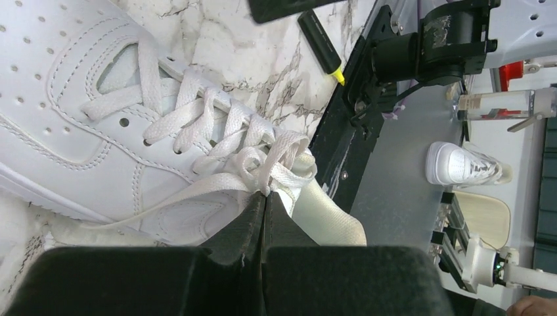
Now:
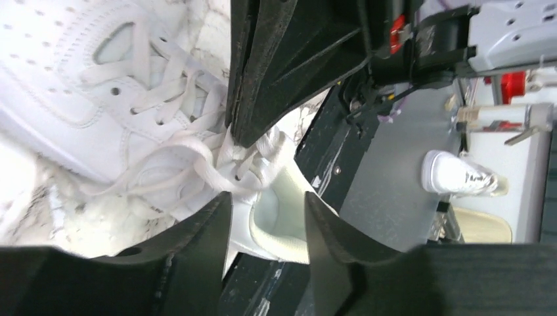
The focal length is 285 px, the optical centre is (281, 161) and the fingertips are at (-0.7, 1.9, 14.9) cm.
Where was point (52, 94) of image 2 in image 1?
[49, 134]
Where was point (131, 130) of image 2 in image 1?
[145, 164]
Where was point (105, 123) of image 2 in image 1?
[114, 159]
